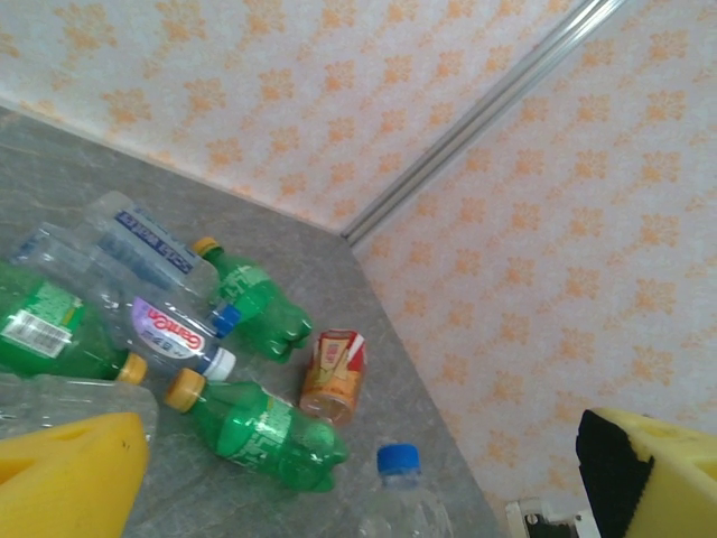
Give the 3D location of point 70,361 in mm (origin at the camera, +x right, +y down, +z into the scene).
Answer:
(-181, 58, 279)

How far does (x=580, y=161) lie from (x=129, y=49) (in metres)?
0.647

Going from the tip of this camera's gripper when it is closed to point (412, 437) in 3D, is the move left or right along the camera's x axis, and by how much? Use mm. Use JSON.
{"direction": "right", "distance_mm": 79}

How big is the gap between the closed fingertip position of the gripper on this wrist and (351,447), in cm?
42.3

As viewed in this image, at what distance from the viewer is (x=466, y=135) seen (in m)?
0.797

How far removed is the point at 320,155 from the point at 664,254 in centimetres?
53.0

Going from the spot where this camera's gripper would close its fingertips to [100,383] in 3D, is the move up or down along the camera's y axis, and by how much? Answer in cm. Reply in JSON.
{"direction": "down", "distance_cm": 3.4}

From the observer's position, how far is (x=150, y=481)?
0.308 meters

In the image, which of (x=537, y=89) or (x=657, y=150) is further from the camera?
(x=537, y=89)

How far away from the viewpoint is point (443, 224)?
820 millimetres

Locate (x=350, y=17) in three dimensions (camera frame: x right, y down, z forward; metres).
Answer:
(-0.004, -0.326, 0.565)

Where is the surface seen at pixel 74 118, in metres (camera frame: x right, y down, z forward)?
(-0.326, -0.178, 0.511)

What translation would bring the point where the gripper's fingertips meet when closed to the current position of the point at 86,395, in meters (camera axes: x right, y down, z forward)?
(-0.154, 0.037, 0.158)

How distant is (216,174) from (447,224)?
1.356 ft

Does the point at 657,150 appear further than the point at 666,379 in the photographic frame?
Yes

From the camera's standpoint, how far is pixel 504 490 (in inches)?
26.31

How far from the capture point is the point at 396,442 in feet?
1.811

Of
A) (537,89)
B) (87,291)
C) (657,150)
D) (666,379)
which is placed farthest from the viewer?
(537,89)

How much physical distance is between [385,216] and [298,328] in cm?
49.2

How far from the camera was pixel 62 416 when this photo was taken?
236 mm

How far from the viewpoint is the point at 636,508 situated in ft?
0.239

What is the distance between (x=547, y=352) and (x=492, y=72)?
0.473m

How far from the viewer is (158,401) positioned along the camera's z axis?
1.151 ft

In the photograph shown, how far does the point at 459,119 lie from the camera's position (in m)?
0.800

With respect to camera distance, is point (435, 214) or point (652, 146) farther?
point (435, 214)

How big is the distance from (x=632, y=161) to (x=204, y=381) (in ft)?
2.169

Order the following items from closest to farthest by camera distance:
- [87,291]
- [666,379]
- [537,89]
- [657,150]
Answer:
1. [87,291]
2. [666,379]
3. [657,150]
4. [537,89]
